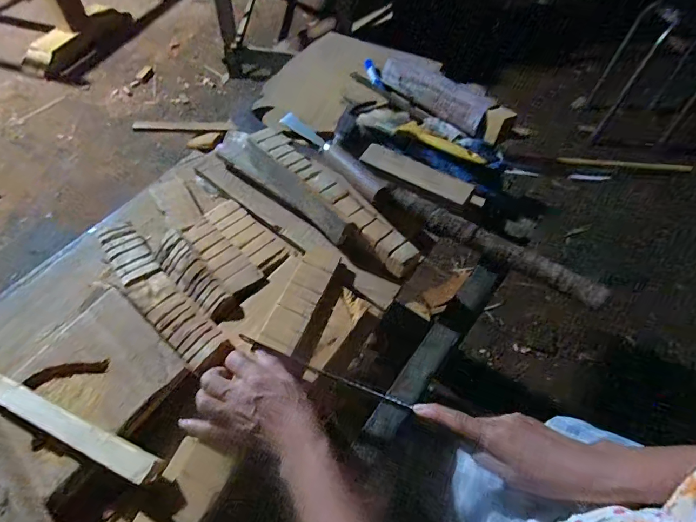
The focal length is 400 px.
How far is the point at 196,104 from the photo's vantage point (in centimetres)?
201.1

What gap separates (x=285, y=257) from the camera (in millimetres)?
537

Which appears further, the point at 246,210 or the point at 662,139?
the point at 662,139

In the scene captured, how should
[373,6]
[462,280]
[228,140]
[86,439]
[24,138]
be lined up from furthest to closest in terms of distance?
[373,6] > [24,138] > [228,140] > [462,280] > [86,439]

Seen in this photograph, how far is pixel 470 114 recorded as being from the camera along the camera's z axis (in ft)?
2.182

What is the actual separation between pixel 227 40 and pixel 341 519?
2022 mm

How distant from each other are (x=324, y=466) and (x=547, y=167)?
567 millimetres

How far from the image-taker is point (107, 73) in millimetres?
1971

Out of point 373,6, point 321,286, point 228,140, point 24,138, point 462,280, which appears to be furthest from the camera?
point 373,6

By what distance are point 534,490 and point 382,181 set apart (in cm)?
40.5

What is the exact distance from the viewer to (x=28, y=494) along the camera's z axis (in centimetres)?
35.1

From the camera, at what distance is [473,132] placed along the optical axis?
0.670 meters

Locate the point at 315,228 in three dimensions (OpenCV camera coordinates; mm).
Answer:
(-47, -44, 556)

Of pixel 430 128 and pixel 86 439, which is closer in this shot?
pixel 86 439

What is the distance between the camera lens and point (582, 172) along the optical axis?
0.666 metres

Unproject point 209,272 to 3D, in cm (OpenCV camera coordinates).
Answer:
(-17.6, 1.5, 49.8)

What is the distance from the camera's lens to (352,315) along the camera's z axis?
1.600 feet

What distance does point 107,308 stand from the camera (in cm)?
44.9

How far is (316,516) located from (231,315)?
9.23 inches

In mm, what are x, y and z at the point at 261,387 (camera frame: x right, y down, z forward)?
(-83, 120, 377)

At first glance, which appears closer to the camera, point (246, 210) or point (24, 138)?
point (246, 210)

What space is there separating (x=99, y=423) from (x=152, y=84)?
82.17 inches

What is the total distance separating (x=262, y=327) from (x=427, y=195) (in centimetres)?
29.8
